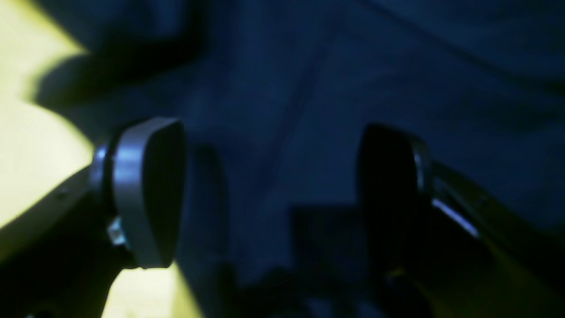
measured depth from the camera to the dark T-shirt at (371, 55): 0.168m
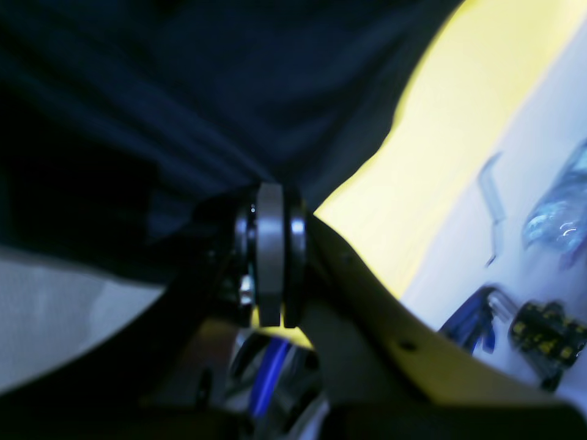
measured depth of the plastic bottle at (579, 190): 0.506m
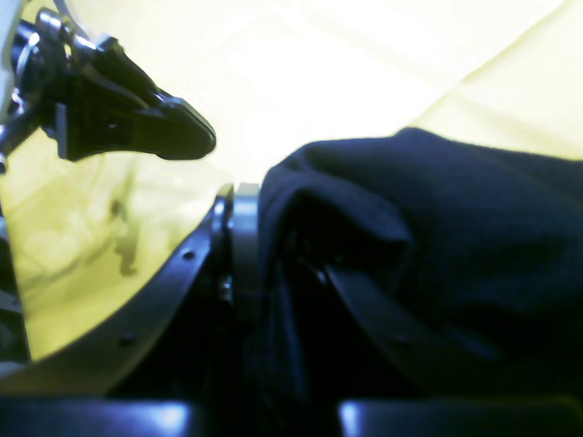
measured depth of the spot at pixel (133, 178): 0.307m
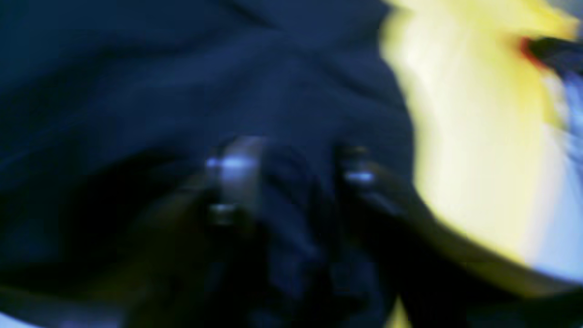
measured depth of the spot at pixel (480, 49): 0.341m
